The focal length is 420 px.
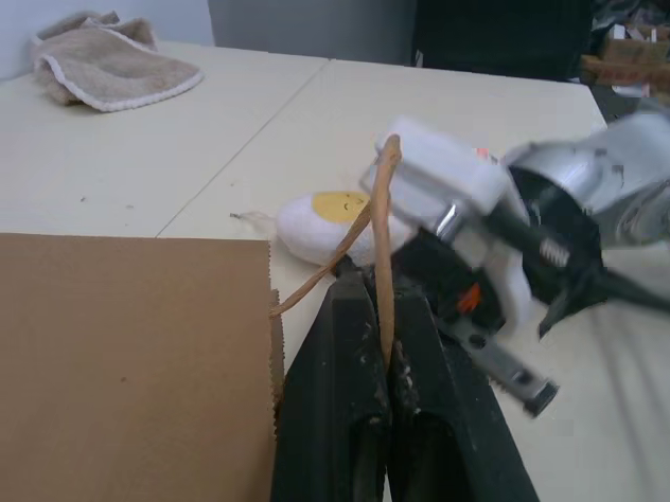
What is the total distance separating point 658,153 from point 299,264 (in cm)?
22.4

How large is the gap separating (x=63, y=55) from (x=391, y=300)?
2.223 feet

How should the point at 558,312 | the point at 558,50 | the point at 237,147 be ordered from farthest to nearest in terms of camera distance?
the point at 558,50, the point at 237,147, the point at 558,312

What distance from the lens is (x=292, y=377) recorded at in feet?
0.212

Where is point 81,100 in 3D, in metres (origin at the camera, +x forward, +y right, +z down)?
(0.547, -0.330, -0.197)

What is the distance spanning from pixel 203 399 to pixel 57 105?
24.01 inches

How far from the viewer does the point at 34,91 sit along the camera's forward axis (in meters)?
0.584

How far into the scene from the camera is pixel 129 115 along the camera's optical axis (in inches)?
20.74

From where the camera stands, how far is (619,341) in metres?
0.264

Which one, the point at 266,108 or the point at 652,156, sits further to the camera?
the point at 266,108

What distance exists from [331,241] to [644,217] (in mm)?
173

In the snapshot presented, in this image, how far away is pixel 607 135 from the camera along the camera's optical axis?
0.733 ft

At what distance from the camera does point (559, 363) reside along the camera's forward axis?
24.9 centimetres

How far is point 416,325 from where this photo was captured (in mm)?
68

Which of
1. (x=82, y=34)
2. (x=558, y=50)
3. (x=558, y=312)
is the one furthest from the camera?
(x=558, y=50)

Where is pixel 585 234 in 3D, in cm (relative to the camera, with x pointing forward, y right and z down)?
(18.8, 11.3, -0.7)

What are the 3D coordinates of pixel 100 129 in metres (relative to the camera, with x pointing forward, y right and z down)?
(0.495, -0.276, -0.143)

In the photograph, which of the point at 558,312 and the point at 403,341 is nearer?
the point at 403,341

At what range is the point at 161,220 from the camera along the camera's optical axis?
355 mm

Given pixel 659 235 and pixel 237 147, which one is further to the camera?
pixel 237 147

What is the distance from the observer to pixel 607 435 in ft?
0.713

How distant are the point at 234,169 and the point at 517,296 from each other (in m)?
0.311

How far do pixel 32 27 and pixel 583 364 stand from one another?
2.728 ft
